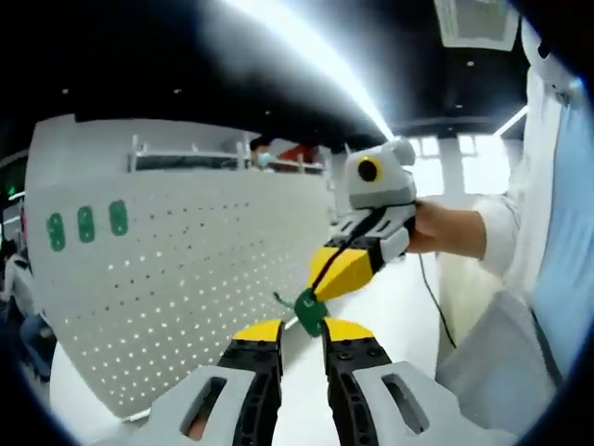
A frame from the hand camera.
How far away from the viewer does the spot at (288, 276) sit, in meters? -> 0.457
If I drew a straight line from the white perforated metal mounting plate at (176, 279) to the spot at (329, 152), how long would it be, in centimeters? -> 581.7
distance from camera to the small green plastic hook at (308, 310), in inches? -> 5.0
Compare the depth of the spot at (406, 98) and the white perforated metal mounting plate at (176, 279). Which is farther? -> spot at (406, 98)
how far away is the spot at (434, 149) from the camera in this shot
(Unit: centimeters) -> 381.3
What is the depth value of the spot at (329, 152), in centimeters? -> 550.0
